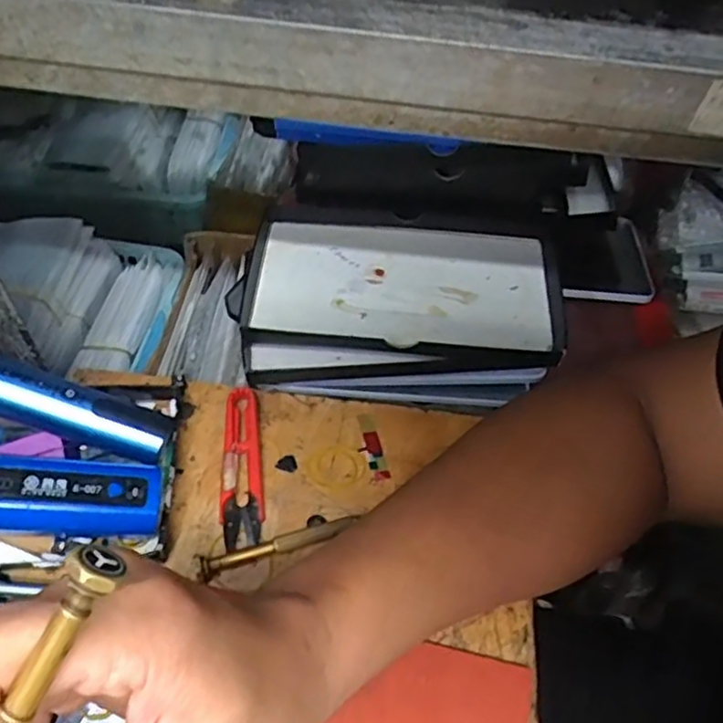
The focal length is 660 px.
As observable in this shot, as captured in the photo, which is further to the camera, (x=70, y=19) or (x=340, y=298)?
(x=340, y=298)

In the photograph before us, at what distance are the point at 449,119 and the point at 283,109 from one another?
0.214 ft

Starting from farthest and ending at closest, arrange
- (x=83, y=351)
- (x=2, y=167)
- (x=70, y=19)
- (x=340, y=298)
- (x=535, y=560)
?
(x=2, y=167)
(x=83, y=351)
(x=340, y=298)
(x=535, y=560)
(x=70, y=19)

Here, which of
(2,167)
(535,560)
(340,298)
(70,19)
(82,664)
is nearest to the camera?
(82,664)

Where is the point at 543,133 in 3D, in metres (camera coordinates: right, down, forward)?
(0.070, -0.088, 0.253)

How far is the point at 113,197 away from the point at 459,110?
1.616ft

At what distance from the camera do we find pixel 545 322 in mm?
413

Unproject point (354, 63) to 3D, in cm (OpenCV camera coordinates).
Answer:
(-0.2, -10.8, 23.7)

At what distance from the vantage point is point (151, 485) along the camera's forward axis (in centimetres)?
33.5

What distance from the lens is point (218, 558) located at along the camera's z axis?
13.46 inches

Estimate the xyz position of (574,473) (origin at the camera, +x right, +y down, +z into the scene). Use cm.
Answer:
(10.0, 5.3, 30.9)

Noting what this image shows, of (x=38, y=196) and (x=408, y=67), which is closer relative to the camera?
(x=408, y=67)

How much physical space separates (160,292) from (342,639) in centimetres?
40.7

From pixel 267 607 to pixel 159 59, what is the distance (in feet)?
0.67

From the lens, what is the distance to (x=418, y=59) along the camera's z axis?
233mm

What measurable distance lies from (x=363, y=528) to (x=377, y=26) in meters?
0.20

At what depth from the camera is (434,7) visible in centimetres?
24.0

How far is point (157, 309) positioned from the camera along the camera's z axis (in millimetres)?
559

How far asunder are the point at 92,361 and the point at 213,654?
39.3 cm

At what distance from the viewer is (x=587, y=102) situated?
23.7cm

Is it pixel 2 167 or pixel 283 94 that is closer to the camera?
pixel 283 94

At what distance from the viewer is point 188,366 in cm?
52.9

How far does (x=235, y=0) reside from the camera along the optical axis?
236 millimetres
